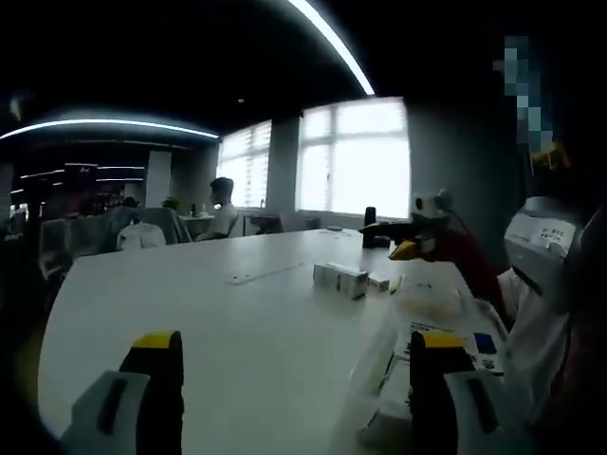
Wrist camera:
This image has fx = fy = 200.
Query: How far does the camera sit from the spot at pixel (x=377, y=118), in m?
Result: 2.308 m
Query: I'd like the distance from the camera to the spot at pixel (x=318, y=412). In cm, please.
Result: 13.9 cm
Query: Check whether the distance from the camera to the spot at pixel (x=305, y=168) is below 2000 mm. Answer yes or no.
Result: no
